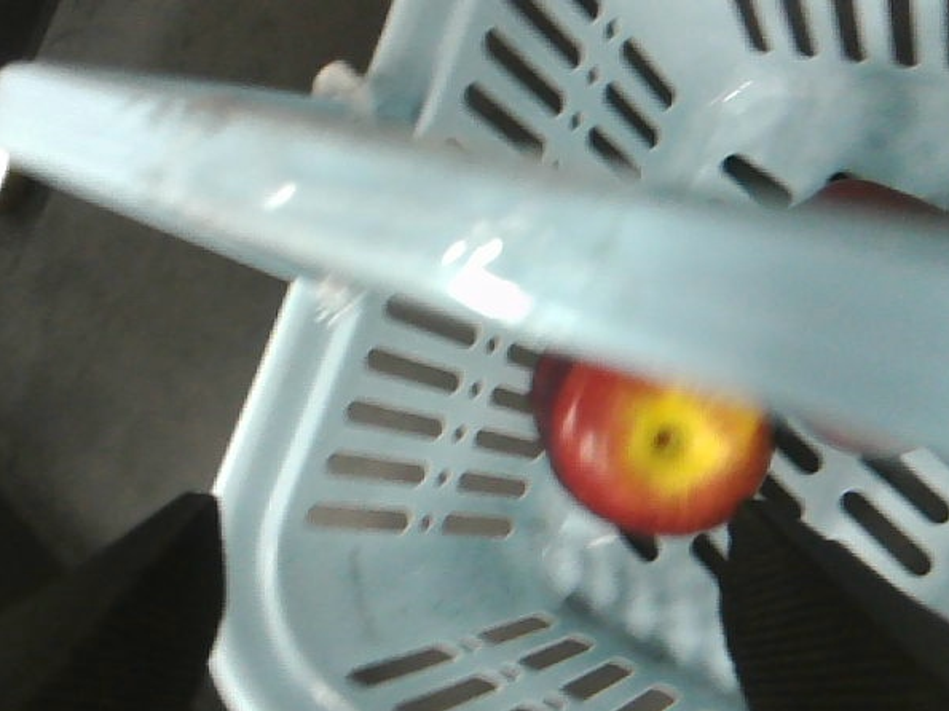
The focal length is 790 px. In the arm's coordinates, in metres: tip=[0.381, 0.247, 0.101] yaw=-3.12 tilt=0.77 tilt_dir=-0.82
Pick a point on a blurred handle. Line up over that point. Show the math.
Blurred handle: pixel (498, 238)
Going straight down, the gripper lands at: (723, 534)
Error right in the picture ≈ 0.021 m (measured in the arm's xy plane; from this camera angle, the point appears left of the landing spot)
Error up in the picture ≈ 0.038 m
Picture right, in the arm's axes = (cos(yaw), sin(yaw)) = (cos(-3.12), sin(-3.12)) = (-1.000, -0.022)
Picture up, in the arm's axes = (-sin(yaw), cos(yaw)) = (0.022, -1.000)
Move = error right * picture right + error up * picture up = 0.021 * (-1.000, -0.022) + 0.038 * (0.022, -1.000) = (-0.020, -0.038) m
New position = tip + move = (0.381, 0.247) + (-0.020, -0.038) = (0.361, 0.209) m
Length of the move = sqrt((-0.020)^2 + (-0.038)^2) = 0.043 m
Lined up already (within 0.02 m)? 0.043 >= 0.02, so no
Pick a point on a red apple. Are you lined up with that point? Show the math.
Red apple: pixel (654, 450)
Going straight down, the gripper lands at: (723, 534)
Error right in the picture ≈ -0.014 m
Error up in the picture ≈ 0.023 m
Picture right, in the arm's axes = (cos(yaw), sin(yaw)) = (cos(-3.12), sin(-3.12)) = (-1.000, -0.022)
Picture up, in the arm's axes = (-sin(yaw), cos(yaw)) = (0.022, -1.000)
Move = error right * picture right + error up * picture up = -0.014 * (-1.000, -0.022) + 0.023 * (0.022, -1.000) = (0.015, -0.023) m
New position = tip + move = (0.381, 0.247) + (0.015, -0.023) = (0.396, 0.224) m
Length of the move = sqrt(0.015^2 + (-0.023)^2) = 0.027 m
Lined up (within 0.02 m)? 0.027 >= 0.02, so no
